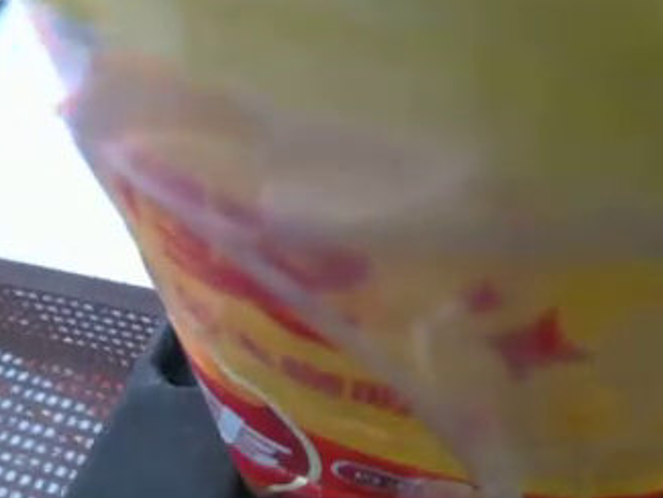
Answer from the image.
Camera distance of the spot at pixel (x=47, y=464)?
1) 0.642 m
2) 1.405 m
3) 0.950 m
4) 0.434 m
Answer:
4) 0.434 m
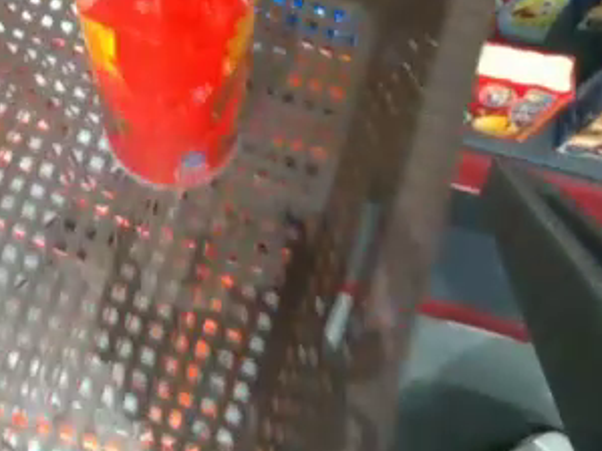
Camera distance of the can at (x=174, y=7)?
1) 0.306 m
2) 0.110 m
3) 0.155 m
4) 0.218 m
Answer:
3) 0.155 m
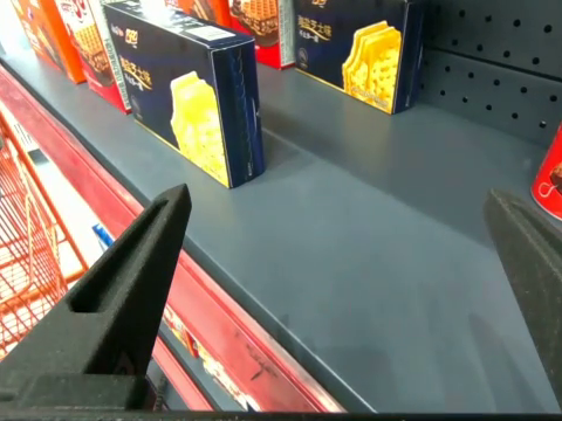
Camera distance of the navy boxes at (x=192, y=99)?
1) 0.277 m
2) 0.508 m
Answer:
1) 0.277 m
